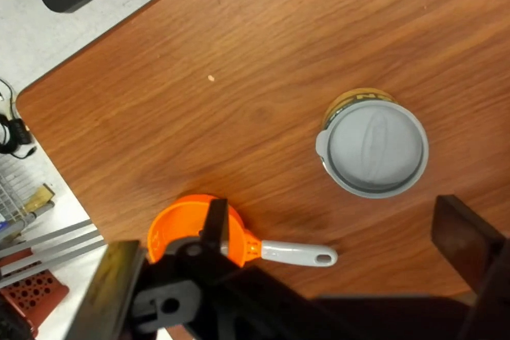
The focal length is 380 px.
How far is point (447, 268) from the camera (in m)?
0.322
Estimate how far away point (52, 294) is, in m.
1.425
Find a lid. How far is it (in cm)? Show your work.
Position in the image: (371, 145)
Edges: (338, 111), (411, 185)
Span in pixels = √((411 - 338)² + (185 - 111)²) = 104 px
Physical span ≈ 6.5 cm
Distance = focal length × physical span / span in pixels = 380 × 6.5 / 104 = 23.8 cm
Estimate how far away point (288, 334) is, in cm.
7.6
